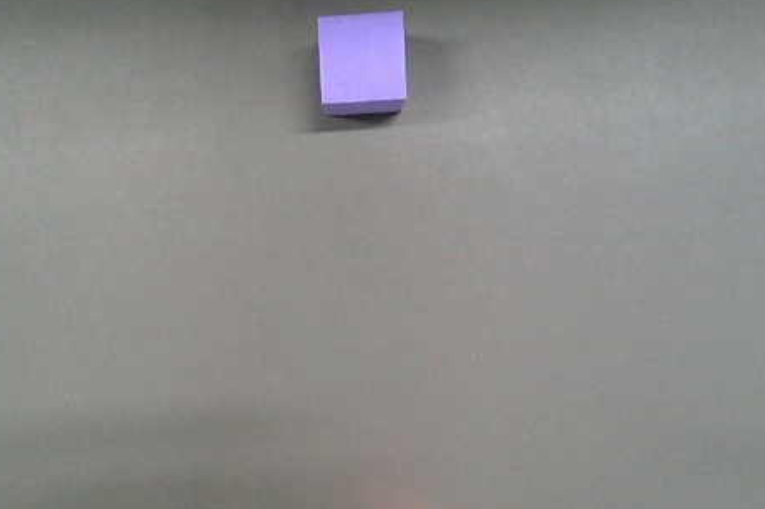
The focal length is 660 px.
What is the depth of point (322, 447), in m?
0.576
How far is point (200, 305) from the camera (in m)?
0.558
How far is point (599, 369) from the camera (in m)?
0.553
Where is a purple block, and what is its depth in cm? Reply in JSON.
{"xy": [361, 46], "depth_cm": 46.5}
